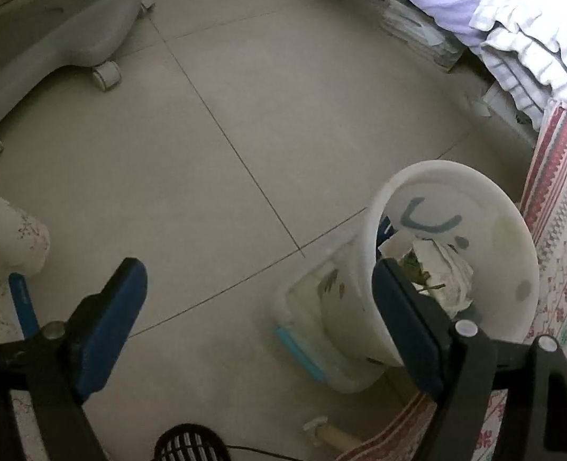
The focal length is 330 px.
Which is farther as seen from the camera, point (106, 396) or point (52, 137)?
point (52, 137)

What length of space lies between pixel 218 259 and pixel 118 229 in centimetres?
17.4

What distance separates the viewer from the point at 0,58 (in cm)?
43.1

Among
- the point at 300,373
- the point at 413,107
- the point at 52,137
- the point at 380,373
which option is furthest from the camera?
the point at 413,107

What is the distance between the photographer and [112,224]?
0.488 m

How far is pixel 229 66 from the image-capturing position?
651 mm

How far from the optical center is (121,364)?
0.417 meters

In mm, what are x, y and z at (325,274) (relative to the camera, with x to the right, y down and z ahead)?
(50, 53, 384)

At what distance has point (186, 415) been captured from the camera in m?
0.409

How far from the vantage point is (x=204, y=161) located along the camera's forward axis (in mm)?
558

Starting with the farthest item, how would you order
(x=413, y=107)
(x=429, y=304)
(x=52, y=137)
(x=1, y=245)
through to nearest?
(x=413, y=107), (x=52, y=137), (x=1, y=245), (x=429, y=304)

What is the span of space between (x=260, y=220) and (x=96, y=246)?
27.8cm

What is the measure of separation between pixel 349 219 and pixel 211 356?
0.324 m

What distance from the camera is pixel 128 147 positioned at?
0.538 metres

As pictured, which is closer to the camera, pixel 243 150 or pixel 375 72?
pixel 243 150

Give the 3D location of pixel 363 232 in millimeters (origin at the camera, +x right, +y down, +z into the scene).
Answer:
(57, 2, 227)

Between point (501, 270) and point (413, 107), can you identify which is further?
point (413, 107)

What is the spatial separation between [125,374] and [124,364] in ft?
0.055

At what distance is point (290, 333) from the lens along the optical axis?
0.368 m

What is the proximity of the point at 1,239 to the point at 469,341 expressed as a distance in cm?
40.4

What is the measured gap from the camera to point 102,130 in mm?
539

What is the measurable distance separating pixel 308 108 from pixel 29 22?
0.716 m

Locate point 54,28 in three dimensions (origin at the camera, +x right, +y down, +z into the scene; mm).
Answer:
(-502, -420, 475)
